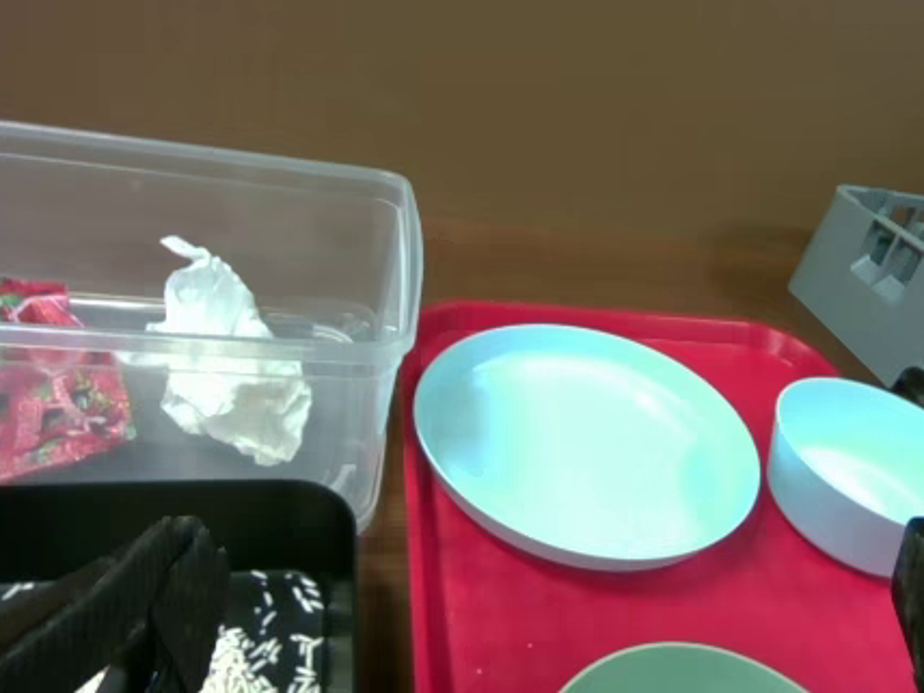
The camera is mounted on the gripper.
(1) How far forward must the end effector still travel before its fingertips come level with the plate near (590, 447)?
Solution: Still 9.5 inches.
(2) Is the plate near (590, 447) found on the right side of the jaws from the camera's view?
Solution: Yes.
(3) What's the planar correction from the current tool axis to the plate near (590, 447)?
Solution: Shift 0.6 inches right and 6.5 inches down.
